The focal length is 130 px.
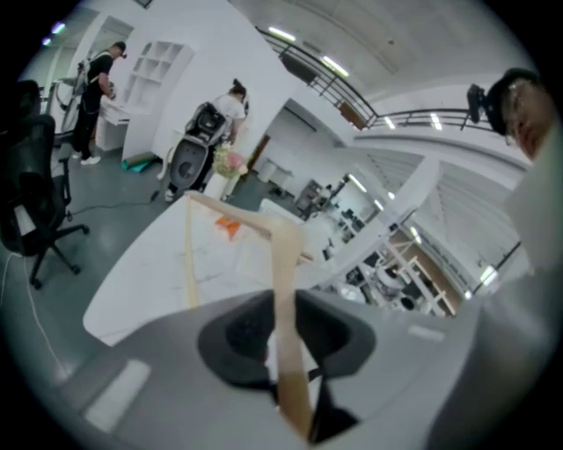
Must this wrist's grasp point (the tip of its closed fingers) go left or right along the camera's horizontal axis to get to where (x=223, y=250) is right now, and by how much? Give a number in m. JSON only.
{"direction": "left", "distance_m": 0.246}

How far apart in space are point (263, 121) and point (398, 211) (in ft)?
6.94

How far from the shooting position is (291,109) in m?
3.18

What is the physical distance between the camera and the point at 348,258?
5.308ft

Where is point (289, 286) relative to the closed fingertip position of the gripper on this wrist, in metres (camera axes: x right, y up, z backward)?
(-0.001, -0.005, -0.008)

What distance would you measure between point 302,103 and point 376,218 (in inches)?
119.42

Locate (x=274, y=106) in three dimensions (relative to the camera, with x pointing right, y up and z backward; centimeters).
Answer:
(-12.4, 167.2, -149.2)

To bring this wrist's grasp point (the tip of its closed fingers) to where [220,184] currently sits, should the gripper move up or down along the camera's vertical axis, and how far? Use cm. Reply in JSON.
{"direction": "up", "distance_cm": 22.2}

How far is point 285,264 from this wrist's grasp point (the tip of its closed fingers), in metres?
0.02

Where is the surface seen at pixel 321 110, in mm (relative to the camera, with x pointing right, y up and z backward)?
(928, 2771, -2519)

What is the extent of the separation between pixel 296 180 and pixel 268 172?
109.0cm

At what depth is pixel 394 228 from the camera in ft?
4.25

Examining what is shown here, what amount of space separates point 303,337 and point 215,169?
0.57m

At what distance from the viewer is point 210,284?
0.37 m

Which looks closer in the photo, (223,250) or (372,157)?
(223,250)

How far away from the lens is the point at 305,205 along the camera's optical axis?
4934mm

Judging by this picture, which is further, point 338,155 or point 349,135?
point 338,155

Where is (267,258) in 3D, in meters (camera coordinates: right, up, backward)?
(-0.046, -0.104, -0.401)

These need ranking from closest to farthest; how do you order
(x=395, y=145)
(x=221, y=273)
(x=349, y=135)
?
(x=221, y=273)
(x=395, y=145)
(x=349, y=135)

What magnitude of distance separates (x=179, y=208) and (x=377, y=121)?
4653 millimetres

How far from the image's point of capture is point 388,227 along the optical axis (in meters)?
1.30

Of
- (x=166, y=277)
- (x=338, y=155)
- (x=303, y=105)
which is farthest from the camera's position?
(x=338, y=155)

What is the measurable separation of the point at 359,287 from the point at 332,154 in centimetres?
419.6

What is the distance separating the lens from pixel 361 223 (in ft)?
17.27

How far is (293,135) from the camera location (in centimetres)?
369.3

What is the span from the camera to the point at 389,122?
227.4 cm

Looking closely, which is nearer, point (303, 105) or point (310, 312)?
point (310, 312)
